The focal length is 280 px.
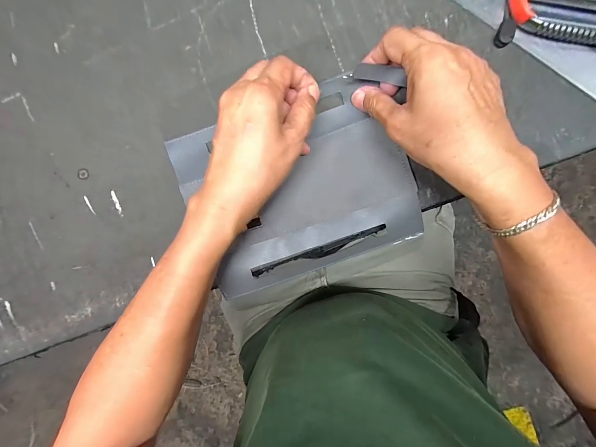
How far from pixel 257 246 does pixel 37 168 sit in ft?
0.831

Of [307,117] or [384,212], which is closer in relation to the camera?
[307,117]

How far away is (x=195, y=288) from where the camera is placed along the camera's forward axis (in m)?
0.220

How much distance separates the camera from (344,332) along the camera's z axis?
11.99 inches

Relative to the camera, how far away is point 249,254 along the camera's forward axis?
0.285m

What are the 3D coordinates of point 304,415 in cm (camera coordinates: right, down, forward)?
(0.6, 16.7, 24.2)

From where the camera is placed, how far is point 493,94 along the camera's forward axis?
0.202 meters

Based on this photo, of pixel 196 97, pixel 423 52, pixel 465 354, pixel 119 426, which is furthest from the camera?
pixel 465 354

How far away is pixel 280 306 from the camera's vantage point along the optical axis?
19.09 inches

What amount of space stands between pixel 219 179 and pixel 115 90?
7.60 inches

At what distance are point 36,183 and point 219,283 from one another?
0.226m

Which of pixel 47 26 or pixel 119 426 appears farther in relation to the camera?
pixel 47 26

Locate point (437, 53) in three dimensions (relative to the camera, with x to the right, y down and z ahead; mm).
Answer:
(97, -118, 193)

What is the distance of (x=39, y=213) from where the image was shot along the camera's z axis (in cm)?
30.3

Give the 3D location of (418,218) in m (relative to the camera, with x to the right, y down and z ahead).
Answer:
(0.119, -0.005, 0.275)

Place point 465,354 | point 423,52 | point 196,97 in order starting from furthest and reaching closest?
point 465,354, point 196,97, point 423,52

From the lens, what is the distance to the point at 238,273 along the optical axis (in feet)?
0.947

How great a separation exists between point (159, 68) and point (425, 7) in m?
0.268

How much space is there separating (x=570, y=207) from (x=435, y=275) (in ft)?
3.603

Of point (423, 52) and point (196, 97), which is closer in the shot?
point (423, 52)

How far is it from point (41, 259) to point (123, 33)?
0.258 metres

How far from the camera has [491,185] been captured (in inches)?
7.45

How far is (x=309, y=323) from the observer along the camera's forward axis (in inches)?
13.47
